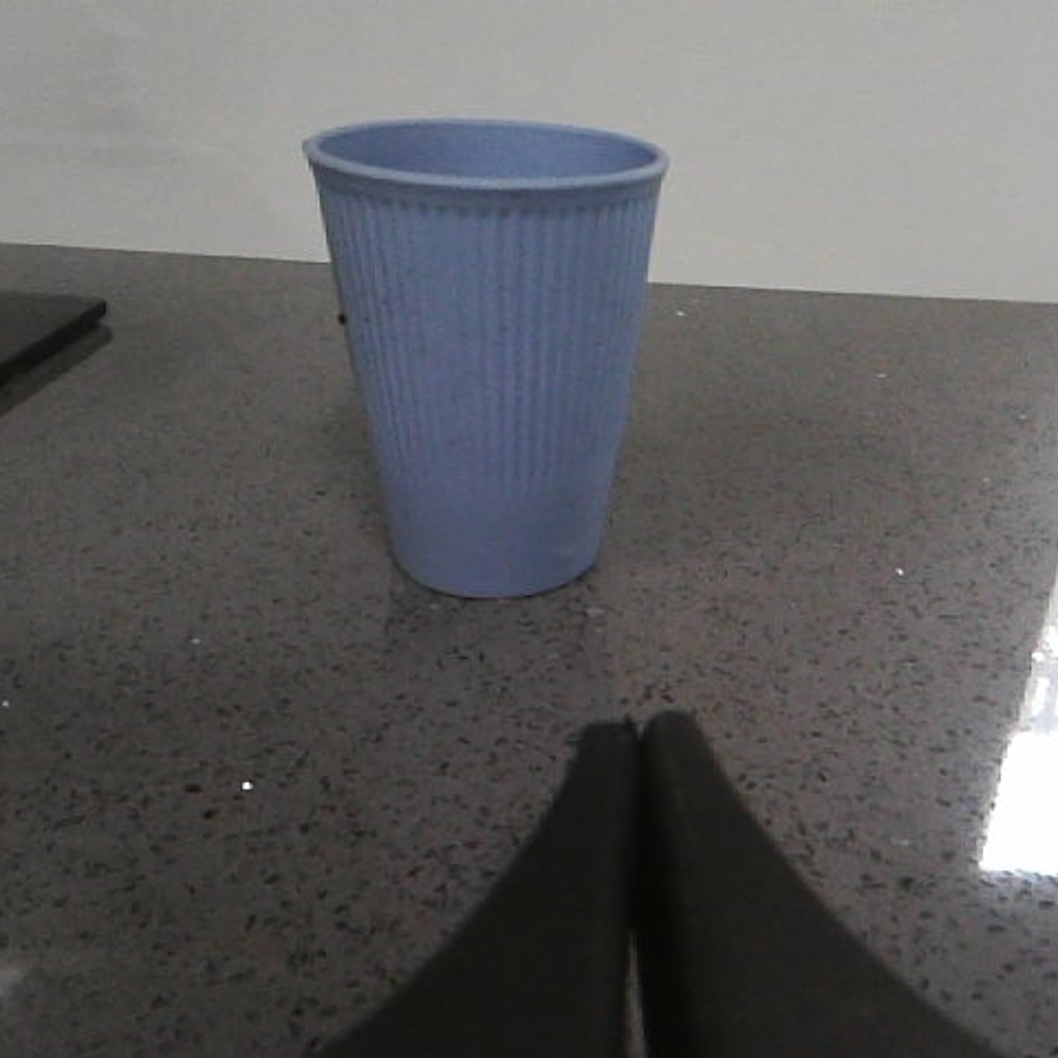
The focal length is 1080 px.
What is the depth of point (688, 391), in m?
0.423
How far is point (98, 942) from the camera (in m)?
0.180
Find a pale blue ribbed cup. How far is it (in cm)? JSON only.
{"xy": [490, 241], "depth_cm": 22.0}
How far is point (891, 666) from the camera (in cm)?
26.3
